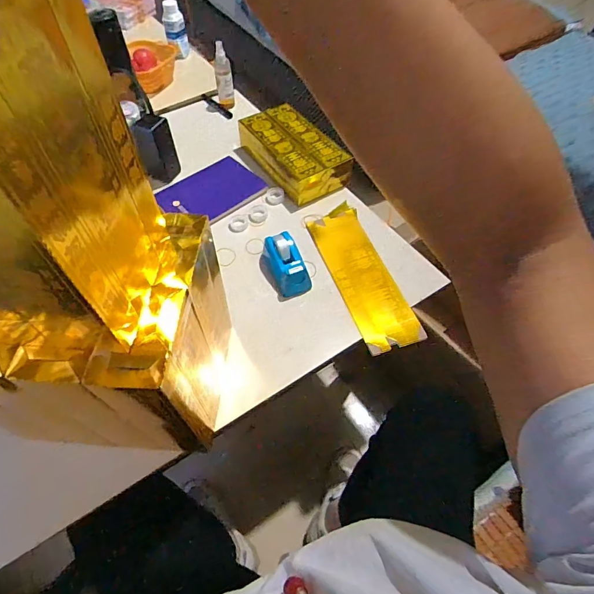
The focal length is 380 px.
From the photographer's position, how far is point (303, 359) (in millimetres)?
625

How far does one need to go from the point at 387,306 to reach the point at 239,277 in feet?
0.887

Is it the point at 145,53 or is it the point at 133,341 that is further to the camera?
the point at 145,53

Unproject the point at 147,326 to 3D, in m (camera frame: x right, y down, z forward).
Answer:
(-0.140, 0.027, 0.352)

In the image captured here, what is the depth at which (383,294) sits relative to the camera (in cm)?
67.4

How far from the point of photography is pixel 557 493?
0.587 ft

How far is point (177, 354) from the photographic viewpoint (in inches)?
14.47

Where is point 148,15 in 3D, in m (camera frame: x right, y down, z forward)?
(-0.517, -0.973, 1.312)

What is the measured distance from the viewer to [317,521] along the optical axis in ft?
2.831

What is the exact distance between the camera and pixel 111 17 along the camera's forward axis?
82.0 centimetres

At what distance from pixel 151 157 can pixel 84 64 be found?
0.573m

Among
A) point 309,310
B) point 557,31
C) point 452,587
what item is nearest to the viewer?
point 452,587

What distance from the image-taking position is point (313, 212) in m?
0.801

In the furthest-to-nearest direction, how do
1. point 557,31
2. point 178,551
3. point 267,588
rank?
point 557,31, point 178,551, point 267,588

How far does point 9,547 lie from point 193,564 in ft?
1.566

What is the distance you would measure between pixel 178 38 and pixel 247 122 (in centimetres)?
49.6

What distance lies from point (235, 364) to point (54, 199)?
0.429 metres

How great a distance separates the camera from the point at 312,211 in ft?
2.627

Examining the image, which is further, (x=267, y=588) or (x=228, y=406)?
(x=228, y=406)

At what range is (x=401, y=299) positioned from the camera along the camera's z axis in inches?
26.55

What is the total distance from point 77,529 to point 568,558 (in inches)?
39.82

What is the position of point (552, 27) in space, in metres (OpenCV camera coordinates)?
(0.936, -0.996, 1.455)

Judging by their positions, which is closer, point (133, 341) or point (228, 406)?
point (133, 341)
